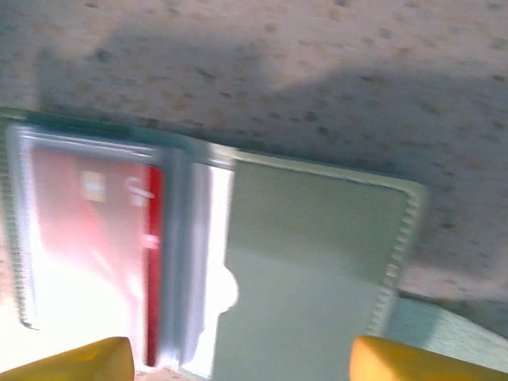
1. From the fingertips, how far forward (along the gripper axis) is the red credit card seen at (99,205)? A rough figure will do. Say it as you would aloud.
five centimetres
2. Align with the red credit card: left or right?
left
